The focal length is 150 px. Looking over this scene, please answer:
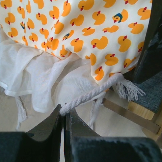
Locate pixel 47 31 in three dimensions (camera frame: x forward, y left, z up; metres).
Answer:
(0.200, 0.047, 0.069)

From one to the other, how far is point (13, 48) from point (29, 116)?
0.15 meters

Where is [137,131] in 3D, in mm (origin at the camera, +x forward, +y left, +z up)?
(244, -94, -84)

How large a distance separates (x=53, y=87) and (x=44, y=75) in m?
0.02

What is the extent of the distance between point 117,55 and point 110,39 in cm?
1.8

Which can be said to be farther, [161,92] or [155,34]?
[161,92]

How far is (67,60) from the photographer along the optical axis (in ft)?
0.57

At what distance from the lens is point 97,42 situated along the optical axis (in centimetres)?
14.9

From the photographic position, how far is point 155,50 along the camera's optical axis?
126 mm

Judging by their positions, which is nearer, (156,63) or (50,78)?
(156,63)

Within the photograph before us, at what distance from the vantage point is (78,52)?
15.7 centimetres

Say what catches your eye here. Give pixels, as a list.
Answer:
- white cord (90, 94)

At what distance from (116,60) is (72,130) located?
0.10 meters

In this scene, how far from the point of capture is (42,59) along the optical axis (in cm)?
19.9

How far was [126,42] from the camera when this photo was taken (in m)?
0.15

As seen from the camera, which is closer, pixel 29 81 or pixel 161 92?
pixel 161 92

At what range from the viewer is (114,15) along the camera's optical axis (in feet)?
0.54

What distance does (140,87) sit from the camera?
0.589 feet
